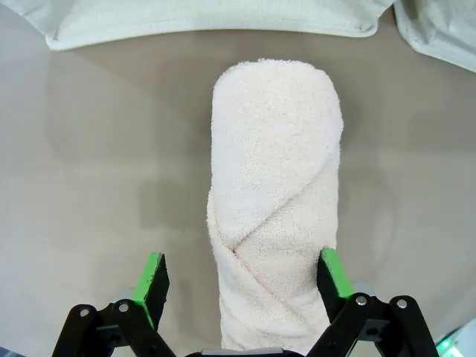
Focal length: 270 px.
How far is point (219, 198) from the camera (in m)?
0.139
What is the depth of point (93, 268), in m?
0.190
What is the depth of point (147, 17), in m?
0.150
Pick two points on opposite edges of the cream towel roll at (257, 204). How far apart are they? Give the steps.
Physical span ≈ 7.2 cm
Opposite edges: (207, 202), (337, 209)
Apparent span = √((337 - 207)² + (209 - 202)²) = 130 px
